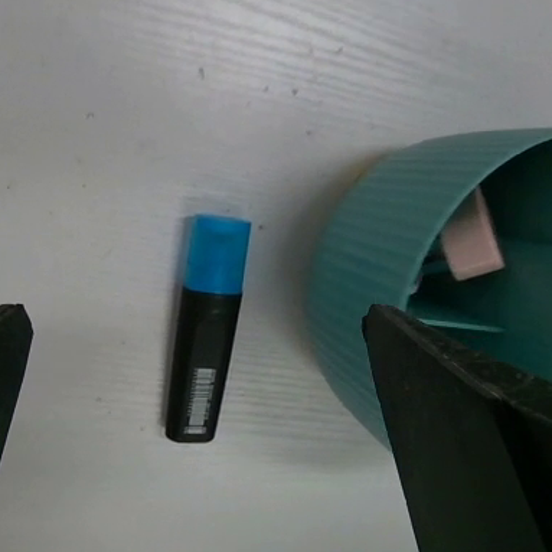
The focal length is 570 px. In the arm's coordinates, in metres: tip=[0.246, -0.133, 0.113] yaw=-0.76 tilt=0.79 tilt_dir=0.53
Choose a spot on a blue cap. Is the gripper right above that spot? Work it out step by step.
Blue cap: pixel (219, 239)
Where the gripper would land: (142, 259)
Offset right in the picture ≈ 0.031 m
Offset up in the picture ≈ 0.009 m
Picture right, in the arm's axes = (cos(yaw), sin(yaw)) = (cos(-0.76), sin(-0.76)) = (0.725, -0.689)
Picture up, in the arm's axes = (-sin(yaw), cos(yaw)) = (0.689, 0.725)
Move = offset right × picture right + offset up × picture up = 0.031 × (0.725, -0.689) + 0.009 × (0.689, 0.725) = (0.029, -0.015) m
Goal = tip + move = (0.246, -0.133) + (0.029, -0.015) = (0.275, -0.148) m
Length of the move = √(0.029² + (-0.015)²) = 0.033 m
Lined up (within 0.02 m)? 0.033 ≥ 0.02, so no
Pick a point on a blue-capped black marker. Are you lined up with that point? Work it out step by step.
Blue-capped black marker: pixel (212, 283)
Where the gripper would land: (142, 259)
Offset right in the picture ≈ 0.027 m
Offset up in the picture ≈ -0.010 m
Picture right, in the arm's axes = (cos(yaw), sin(yaw)) = (cos(-0.76), sin(-0.76)) = (0.725, -0.689)
Picture up, in the arm's axes = (-sin(yaw), cos(yaw)) = (0.689, 0.725)
Move = offset right × picture right + offset up × picture up = 0.027 × (0.725, -0.689) + (-0.010) × (0.689, 0.725) = (0.013, -0.026) m
Goal = tip + move = (0.246, -0.133) + (0.013, -0.026) = (0.259, -0.159) m
Length of the move = √(0.013² + (-0.026)²) = 0.029 m
Lined up (within 0.02 m)? 0.029 ≥ 0.02, so no
